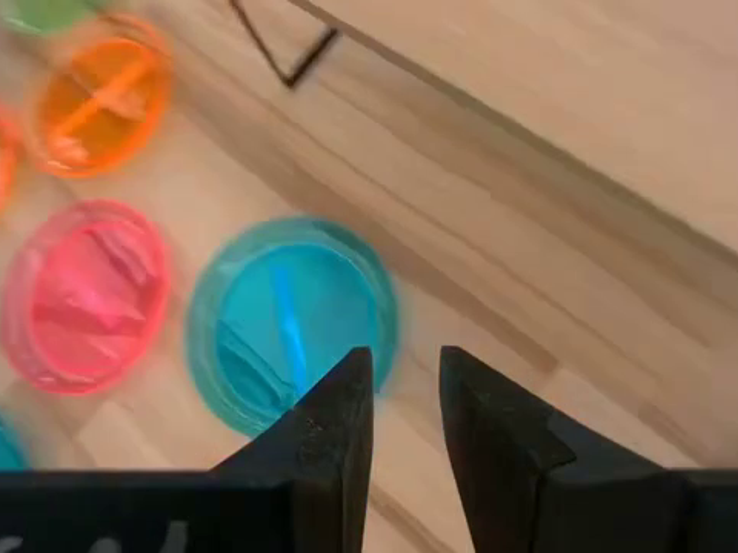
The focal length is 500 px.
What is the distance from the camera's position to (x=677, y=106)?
0.18m

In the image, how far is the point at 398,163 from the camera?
0.36 metres

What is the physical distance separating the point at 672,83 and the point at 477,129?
0.586ft

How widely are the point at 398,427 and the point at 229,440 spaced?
12.0 cm

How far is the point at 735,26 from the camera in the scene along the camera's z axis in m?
0.18

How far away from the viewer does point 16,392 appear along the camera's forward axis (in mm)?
397

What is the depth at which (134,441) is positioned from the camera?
363mm

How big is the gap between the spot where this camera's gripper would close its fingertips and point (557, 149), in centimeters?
12.5

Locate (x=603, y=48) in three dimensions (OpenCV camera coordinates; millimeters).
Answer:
(91, -89, 194)

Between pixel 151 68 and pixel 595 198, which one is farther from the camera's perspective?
pixel 151 68

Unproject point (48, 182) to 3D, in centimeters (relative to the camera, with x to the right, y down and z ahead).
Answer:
(-28.6, -8.4, 43.9)

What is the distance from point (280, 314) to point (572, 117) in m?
0.24

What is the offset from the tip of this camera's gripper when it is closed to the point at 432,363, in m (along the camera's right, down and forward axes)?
(0.032, 0.037, 0.218)

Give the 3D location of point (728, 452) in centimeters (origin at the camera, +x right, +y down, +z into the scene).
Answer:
(20.3, 9.9, 27.9)

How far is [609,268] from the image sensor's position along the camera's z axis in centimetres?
31.6

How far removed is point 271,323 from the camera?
359 mm

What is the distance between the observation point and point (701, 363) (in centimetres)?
29.2

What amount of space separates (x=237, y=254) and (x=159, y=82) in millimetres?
184

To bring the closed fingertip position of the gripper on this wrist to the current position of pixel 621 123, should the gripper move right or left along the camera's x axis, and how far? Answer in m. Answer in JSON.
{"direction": "right", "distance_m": 0.085}

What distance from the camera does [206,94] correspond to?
0.42 metres

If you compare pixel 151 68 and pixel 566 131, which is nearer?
pixel 566 131

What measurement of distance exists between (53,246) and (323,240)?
0.24 metres

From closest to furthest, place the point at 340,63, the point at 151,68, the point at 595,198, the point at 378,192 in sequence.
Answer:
the point at 595,198, the point at 378,192, the point at 340,63, the point at 151,68

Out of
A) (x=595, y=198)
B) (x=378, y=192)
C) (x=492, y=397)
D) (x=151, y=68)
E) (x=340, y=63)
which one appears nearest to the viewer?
(x=492, y=397)

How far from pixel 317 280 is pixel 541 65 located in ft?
0.69

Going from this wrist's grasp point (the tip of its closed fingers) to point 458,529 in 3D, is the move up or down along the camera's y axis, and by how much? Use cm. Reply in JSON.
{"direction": "down", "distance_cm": 13.5}

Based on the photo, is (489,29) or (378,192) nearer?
(489,29)
